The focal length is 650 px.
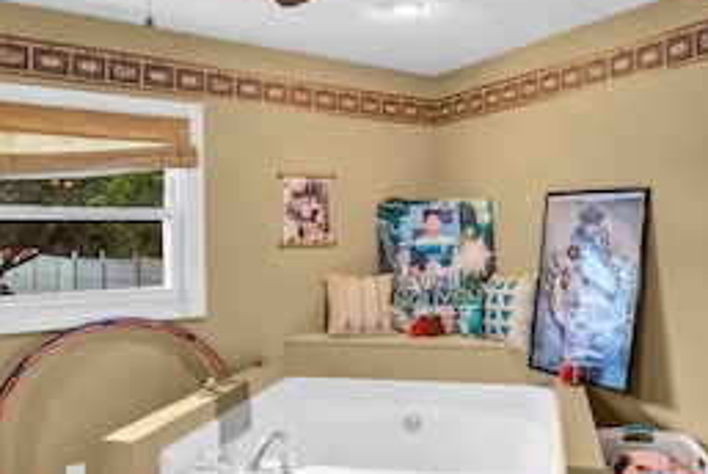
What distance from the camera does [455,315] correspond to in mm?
3866

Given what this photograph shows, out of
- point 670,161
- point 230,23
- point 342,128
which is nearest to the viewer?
point 670,161

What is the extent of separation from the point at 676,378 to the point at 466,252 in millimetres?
1483

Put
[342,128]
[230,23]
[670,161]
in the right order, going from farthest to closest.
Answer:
[342,128]
[230,23]
[670,161]

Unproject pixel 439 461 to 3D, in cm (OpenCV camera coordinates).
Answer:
(47, 115, 331)

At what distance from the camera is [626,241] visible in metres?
3.05

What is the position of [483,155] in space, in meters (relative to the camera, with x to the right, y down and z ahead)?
(0.85, -0.51, 4.03)

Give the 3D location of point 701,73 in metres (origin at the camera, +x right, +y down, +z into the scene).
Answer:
(1.58, -0.74, 2.74)

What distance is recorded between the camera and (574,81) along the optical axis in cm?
338

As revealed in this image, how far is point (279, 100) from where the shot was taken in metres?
3.95

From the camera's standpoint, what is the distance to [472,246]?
13.1 ft

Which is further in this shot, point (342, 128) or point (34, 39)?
point (342, 128)

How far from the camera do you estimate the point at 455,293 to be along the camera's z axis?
3.93 m

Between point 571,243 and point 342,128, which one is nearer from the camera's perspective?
point 571,243

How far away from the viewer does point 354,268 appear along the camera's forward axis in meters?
4.19

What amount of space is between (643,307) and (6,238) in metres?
3.10

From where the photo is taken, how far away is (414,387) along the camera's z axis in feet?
11.5

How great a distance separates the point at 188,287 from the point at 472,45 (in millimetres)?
2096

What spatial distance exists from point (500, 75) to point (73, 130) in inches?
92.4

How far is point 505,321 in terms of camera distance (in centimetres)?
358

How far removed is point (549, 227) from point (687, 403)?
1.15 meters

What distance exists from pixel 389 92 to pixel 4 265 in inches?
93.7

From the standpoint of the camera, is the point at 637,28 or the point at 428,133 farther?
the point at 428,133
